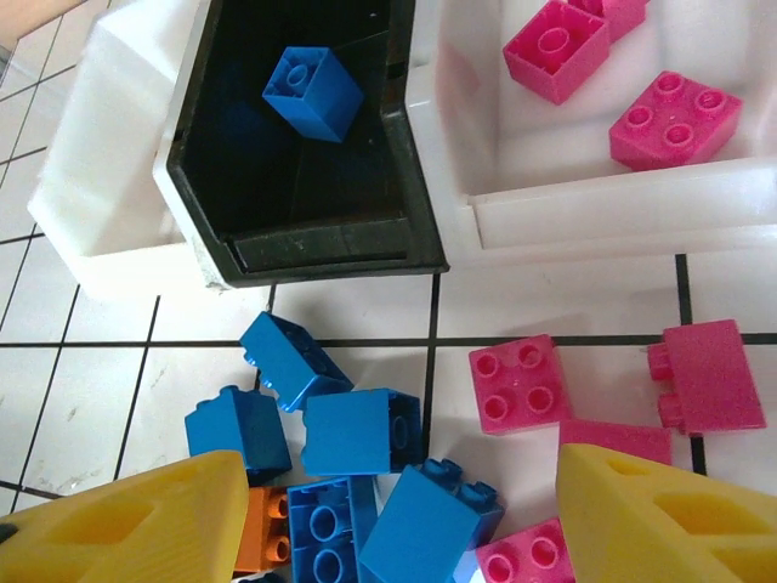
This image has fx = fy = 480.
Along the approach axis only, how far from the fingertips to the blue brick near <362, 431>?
about 0.07 m
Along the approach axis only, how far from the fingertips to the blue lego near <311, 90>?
about 0.20 m
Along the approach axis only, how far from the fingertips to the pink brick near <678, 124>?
about 0.11 m
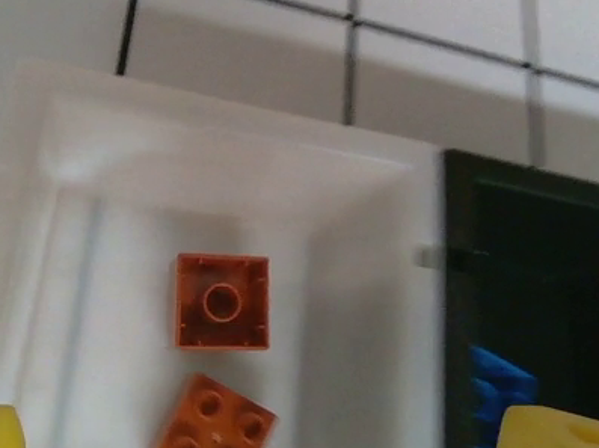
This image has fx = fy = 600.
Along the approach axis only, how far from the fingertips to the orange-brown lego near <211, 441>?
about 0.07 m
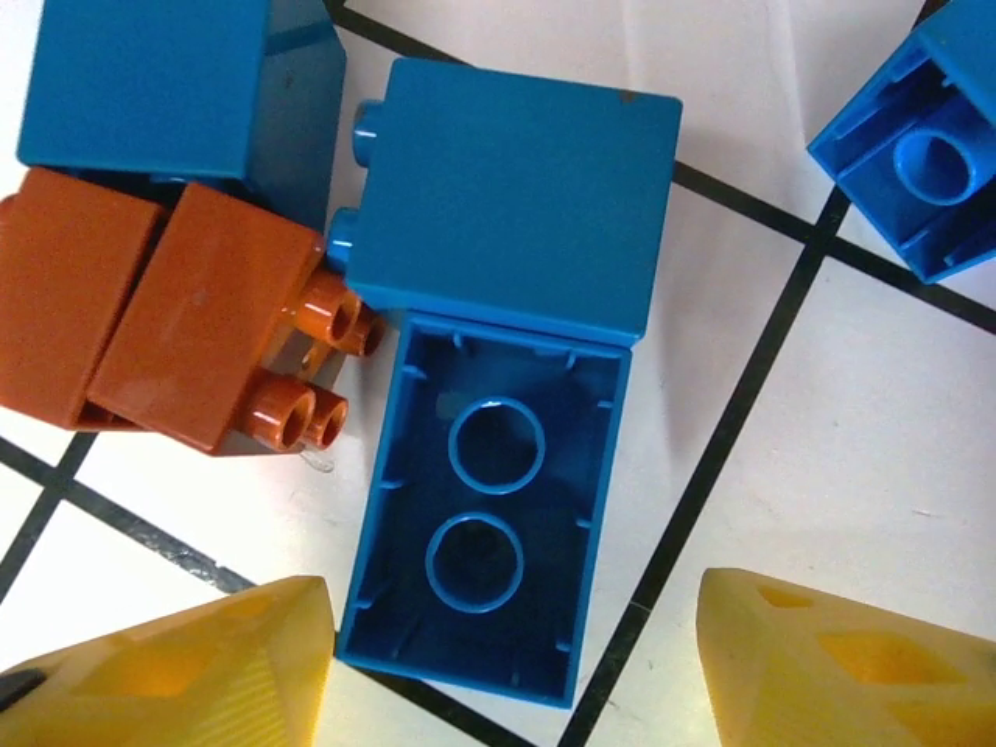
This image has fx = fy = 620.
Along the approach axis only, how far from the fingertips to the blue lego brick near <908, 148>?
about 0.03 m
